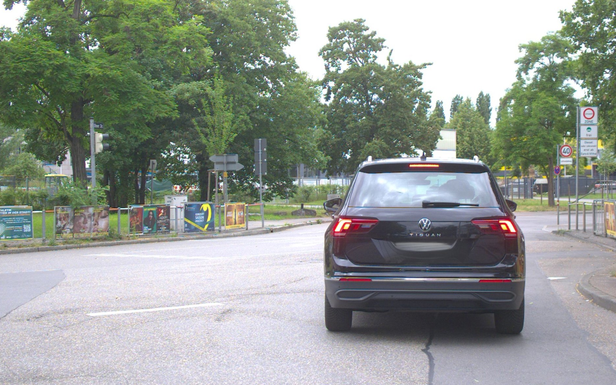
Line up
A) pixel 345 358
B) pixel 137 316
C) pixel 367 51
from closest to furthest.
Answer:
pixel 345 358 → pixel 137 316 → pixel 367 51

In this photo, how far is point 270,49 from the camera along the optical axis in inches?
2165

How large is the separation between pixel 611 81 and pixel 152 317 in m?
31.5

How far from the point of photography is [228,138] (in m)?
50.5

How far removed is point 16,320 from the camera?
11.8 m

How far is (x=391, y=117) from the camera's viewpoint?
6830 centimetres

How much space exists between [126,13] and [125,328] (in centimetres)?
2787

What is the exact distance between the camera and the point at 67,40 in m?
36.3

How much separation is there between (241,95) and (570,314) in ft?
130

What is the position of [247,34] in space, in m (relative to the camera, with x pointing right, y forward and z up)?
(-3.03, 56.27, 7.88)

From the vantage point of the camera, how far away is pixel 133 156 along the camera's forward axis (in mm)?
51995

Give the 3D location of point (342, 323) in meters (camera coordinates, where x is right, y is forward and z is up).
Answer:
(0.31, 9.97, -1.15)

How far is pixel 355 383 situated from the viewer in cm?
779

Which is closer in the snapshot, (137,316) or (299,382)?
(299,382)

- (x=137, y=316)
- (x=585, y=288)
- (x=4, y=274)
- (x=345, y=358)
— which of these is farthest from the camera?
(x=4, y=274)

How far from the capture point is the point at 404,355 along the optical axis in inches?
356

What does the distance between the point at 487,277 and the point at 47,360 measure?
12.0ft

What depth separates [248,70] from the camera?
181ft

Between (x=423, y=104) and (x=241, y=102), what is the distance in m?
21.8

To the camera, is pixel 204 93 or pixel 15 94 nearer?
pixel 15 94

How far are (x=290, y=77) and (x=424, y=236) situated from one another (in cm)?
5226

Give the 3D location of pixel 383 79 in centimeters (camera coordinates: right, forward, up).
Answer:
(487, 7236, 725)

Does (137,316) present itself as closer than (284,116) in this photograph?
Yes
